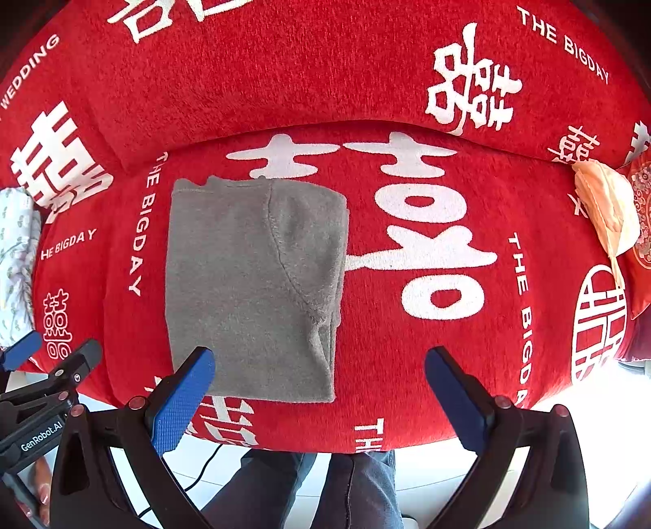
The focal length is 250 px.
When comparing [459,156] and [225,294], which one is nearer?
[225,294]

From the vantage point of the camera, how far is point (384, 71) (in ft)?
0.779

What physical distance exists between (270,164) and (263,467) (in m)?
0.523

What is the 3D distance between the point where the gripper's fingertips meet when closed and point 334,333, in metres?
0.143

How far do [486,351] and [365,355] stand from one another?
6.73 inches

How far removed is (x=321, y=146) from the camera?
0.356 metres

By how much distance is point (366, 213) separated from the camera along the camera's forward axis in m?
0.321

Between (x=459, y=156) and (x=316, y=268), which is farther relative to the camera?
(x=459, y=156)

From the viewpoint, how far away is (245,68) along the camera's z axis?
0.745 ft

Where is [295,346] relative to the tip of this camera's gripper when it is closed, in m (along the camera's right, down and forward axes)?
(-0.028, 0.037, 0.126)

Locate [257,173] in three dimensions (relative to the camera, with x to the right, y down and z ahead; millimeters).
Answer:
(-97, -156, 351)

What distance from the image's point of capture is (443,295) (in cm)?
29.1

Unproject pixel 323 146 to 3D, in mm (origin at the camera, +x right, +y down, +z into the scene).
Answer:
(3, -204, 356)

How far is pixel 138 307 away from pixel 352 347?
0.336 m

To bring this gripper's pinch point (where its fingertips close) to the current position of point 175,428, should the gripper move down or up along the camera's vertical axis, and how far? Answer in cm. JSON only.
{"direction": "down", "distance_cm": 2.3}

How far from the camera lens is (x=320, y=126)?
369 mm

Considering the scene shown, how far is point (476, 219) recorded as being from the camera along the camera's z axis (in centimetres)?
31.4

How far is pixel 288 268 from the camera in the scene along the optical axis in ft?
0.872

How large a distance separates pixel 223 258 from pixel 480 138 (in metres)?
0.447

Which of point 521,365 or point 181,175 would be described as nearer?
point 521,365

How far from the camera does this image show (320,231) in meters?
0.274

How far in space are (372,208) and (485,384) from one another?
291mm

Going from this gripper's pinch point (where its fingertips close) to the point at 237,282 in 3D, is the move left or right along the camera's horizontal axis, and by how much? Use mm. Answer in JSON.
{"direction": "left", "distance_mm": 93}

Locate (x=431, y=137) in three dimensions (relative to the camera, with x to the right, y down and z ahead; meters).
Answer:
(0.189, -0.238, 0.353)

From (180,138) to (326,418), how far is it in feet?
1.601
